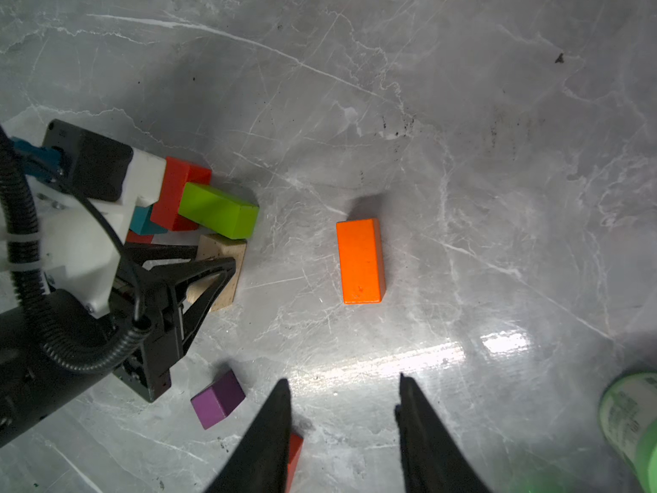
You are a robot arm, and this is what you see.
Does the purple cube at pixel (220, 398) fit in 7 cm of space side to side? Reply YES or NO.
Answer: YES.
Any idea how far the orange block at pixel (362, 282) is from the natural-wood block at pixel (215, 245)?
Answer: 13.8 cm.
